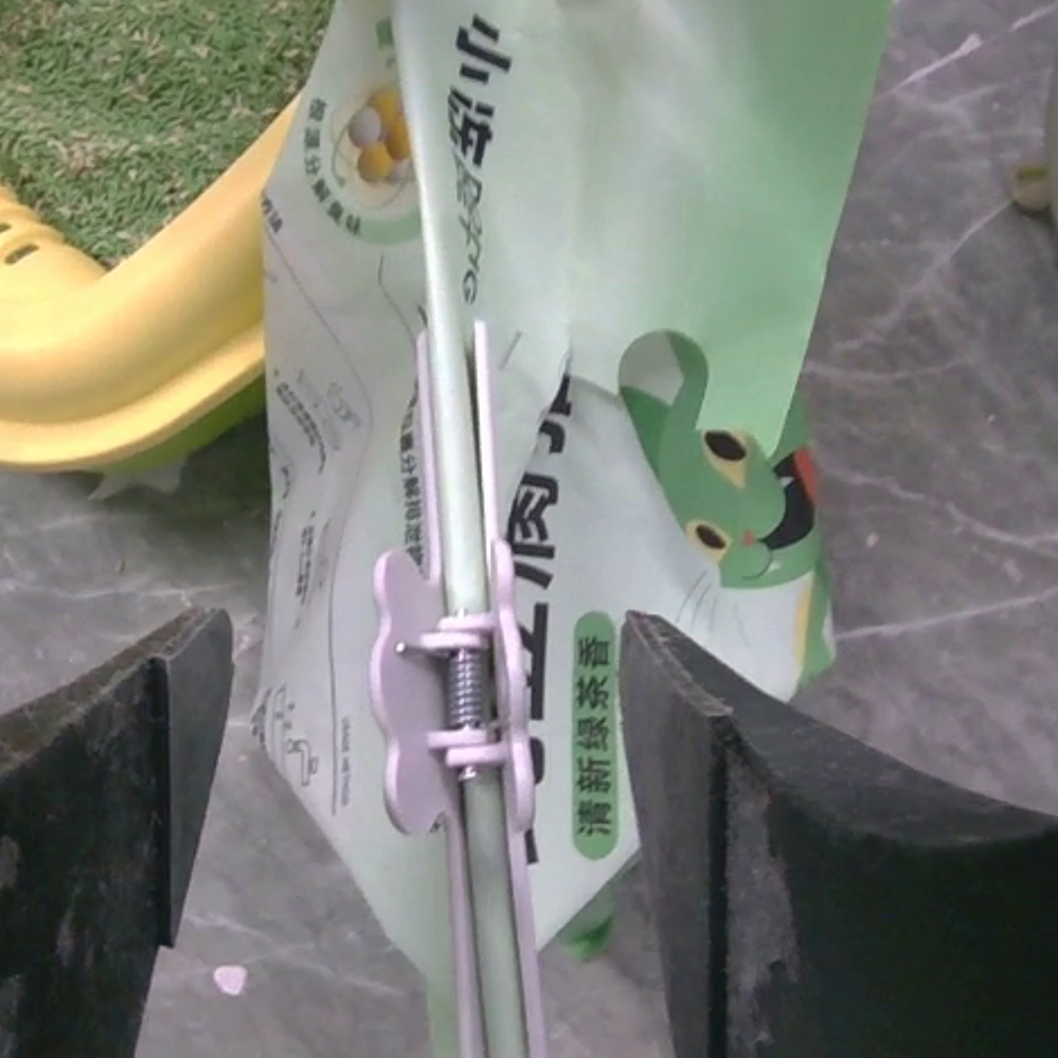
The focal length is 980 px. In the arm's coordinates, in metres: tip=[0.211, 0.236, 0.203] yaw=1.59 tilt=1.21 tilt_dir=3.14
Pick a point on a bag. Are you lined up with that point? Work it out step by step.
Bag: pixel (626, 111)
Spot straight below the gripper: (425, 650)
Offset right in the picture ≈ 0.043 m
Offset up in the picture ≈ 0.124 m
Picture right, in the arm's axes = (cos(yaw), sin(yaw)) = (cos(1.59), sin(1.59)) = (-0.019, 1.000)
Picture up, in the arm's axes = (-sin(yaw), cos(yaw)) = (-1.000, -0.019)
Move = offset right * picture right + offset up * picture up = 0.043 * (-0.019, 1.000) + 0.124 * (-1.000, -0.019) = (-0.125, 0.041) m
Goal = tip + move = (0.211, 0.236) + (-0.125, 0.041) = (0.086, 0.277) m
Length of the move = sqrt((-0.125)^2 + 0.041^2) = 0.132 m
Lined up (within 0.02 m)? 0.132 >= 0.02, so no
